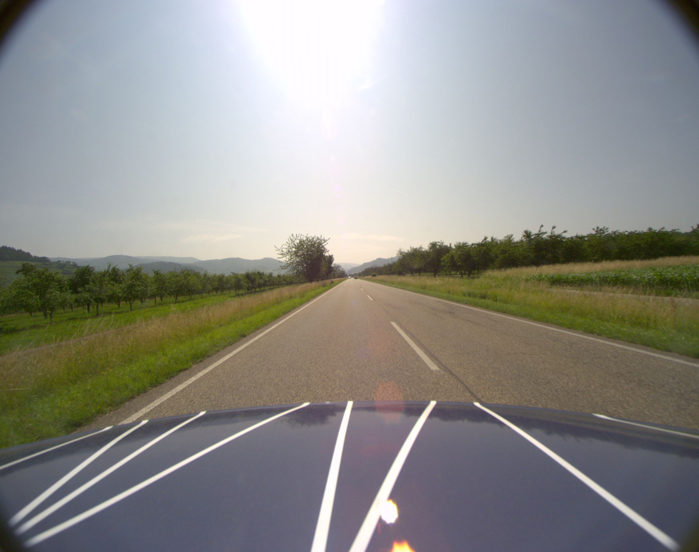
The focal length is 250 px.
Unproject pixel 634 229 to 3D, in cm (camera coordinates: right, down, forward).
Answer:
(6428, -1112, 5570)

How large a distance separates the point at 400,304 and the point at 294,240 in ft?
134

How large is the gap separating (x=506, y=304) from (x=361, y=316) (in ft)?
24.6

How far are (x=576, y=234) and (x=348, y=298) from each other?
5263 cm

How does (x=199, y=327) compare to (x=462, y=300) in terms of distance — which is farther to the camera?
(x=462, y=300)

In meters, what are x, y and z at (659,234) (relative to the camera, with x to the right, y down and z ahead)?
(68.11, -9.81, 54.19)

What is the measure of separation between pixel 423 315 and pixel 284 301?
40.7ft

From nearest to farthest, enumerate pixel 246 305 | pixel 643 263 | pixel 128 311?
pixel 246 305
pixel 128 311
pixel 643 263

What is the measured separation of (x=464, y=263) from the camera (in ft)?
123

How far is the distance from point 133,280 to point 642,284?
147 ft

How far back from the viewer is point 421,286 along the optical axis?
26.5 metres

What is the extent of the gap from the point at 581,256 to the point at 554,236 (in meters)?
7.59

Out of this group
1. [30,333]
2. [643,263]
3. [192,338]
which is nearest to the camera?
[192,338]

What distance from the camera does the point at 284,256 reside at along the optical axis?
170 feet

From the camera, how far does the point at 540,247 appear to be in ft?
143

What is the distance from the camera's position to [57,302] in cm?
1967

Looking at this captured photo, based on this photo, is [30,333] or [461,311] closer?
[461,311]

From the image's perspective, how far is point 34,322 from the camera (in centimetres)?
2414

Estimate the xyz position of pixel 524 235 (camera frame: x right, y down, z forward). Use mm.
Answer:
(30862, -7699, 43726)

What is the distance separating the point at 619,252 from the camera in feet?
160

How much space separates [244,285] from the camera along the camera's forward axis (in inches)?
1924

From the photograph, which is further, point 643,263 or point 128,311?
point 643,263

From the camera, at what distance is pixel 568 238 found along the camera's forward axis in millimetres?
46565
